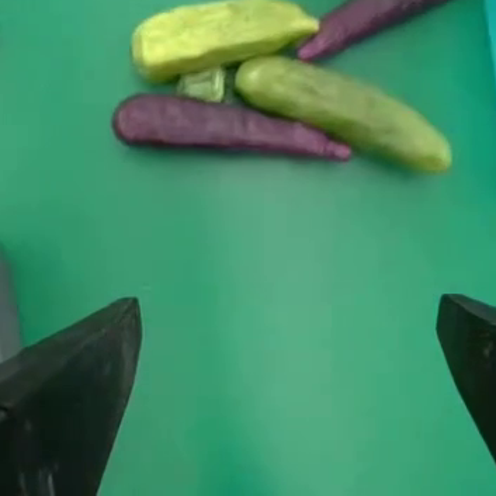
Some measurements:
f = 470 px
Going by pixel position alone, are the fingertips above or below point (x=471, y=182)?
Below.
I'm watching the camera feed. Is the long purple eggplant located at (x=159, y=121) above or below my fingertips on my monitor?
Above.
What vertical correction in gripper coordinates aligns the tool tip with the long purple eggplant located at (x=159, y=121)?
Up by 2.2 cm.
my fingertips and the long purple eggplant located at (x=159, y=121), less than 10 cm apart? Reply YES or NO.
NO.
